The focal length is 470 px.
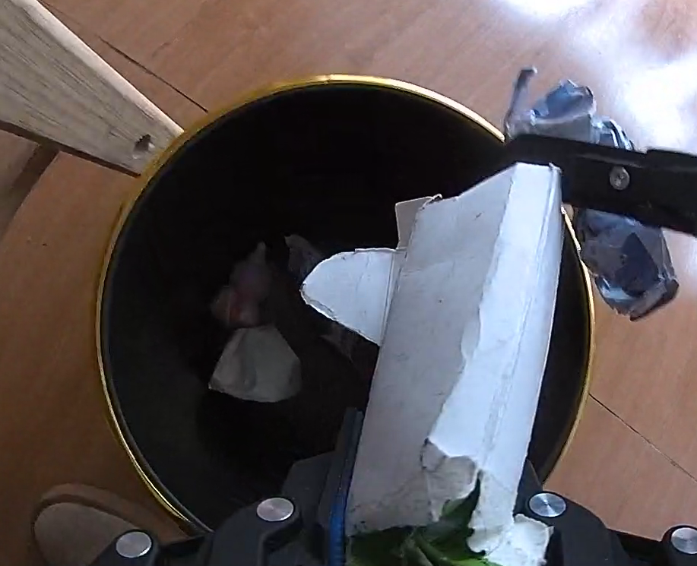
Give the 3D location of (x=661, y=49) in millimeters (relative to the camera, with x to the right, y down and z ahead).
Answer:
(573, -457, 660)

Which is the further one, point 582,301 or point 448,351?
point 582,301

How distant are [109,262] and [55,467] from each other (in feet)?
1.111

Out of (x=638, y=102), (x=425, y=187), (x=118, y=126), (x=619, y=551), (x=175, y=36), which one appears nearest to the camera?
(x=619, y=551)

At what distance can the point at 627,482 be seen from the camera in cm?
51.1

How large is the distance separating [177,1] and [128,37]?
75 millimetres

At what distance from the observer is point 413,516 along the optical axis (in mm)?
73

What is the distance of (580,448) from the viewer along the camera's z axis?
503 mm

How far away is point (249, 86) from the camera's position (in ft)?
1.544

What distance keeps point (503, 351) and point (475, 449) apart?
0.73 inches

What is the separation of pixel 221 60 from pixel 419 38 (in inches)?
9.71

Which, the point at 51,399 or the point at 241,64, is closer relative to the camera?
the point at 51,399

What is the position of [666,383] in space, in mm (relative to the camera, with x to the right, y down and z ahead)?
(450, 141, 547)

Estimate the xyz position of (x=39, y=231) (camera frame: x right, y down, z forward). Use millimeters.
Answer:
(-320, -56, 406)

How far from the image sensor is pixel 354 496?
0.083 meters

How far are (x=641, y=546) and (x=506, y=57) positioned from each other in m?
0.635

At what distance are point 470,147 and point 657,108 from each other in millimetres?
653

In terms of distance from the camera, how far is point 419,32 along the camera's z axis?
1.753ft

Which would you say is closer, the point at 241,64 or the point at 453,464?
the point at 453,464

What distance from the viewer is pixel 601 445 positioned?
0.510 m

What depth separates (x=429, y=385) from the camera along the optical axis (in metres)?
0.083

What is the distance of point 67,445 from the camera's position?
38.5cm

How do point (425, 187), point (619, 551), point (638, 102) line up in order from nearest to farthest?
point (619, 551) < point (425, 187) < point (638, 102)
